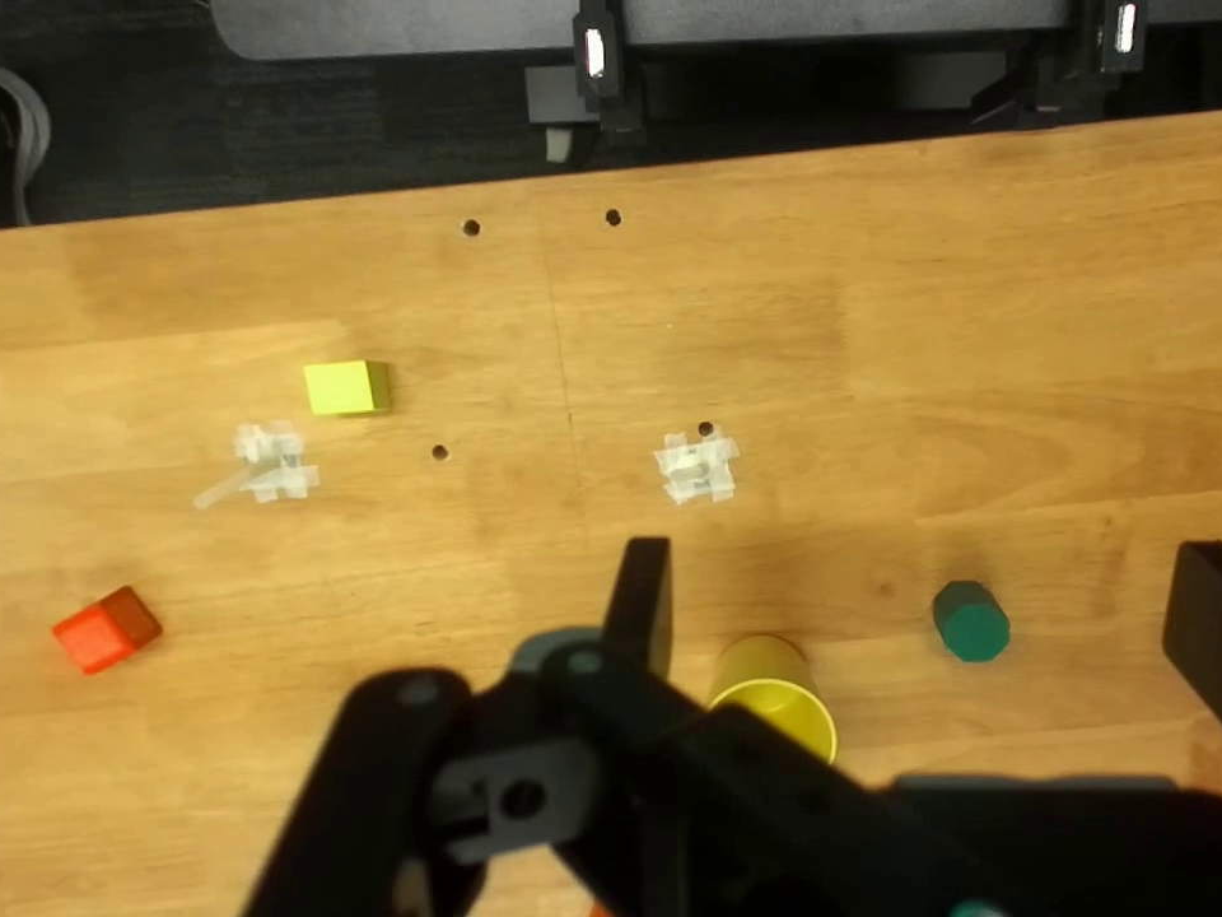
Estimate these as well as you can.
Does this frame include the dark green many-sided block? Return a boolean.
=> true
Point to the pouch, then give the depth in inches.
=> This photo doesn't show any pouch.
